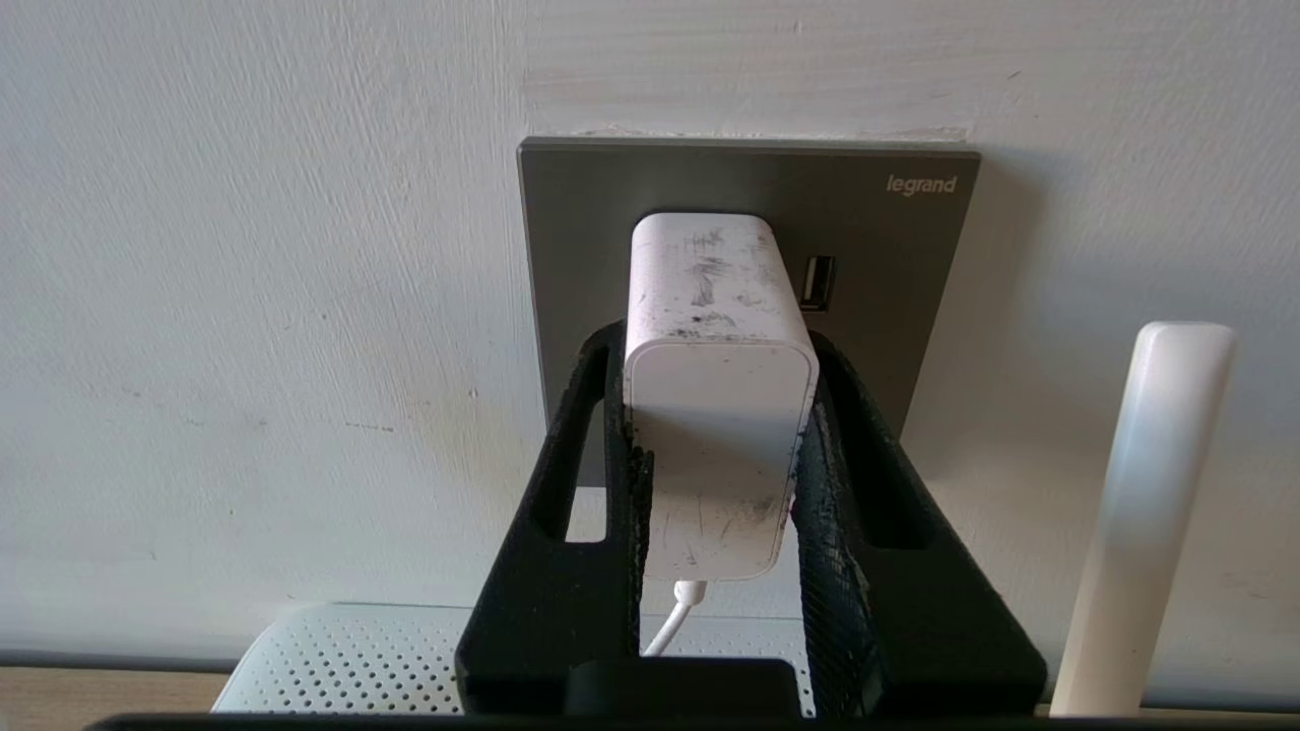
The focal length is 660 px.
- Do you know how wide the adapter is? (Unit: cm) Digits only.
= 2.8
- Next: overall length of the adapter. (Unit: cm) Digits only.
= 6.8
- Between the router and the adapter, what's the distance? (Unit: cm) Digits only.
= 18.2
- The wall socket — depth? (Unit: cm) Digits only.
= 12.9
